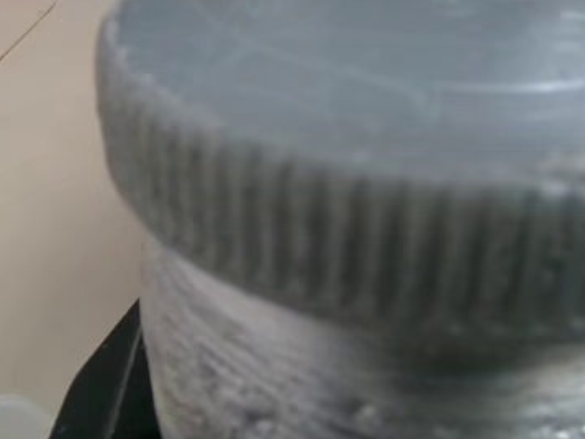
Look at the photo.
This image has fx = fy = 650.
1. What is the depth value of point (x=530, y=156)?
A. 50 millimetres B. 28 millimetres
A. 50 millimetres
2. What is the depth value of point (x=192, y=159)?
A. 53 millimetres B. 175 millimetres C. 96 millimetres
A. 53 millimetres
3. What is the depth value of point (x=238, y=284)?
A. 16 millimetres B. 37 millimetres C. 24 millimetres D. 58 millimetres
D. 58 millimetres
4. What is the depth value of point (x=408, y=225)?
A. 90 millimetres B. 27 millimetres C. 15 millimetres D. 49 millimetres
D. 49 millimetres
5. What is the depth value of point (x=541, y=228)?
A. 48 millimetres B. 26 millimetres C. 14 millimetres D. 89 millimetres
A. 48 millimetres
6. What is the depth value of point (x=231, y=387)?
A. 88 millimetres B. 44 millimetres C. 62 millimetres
C. 62 millimetres
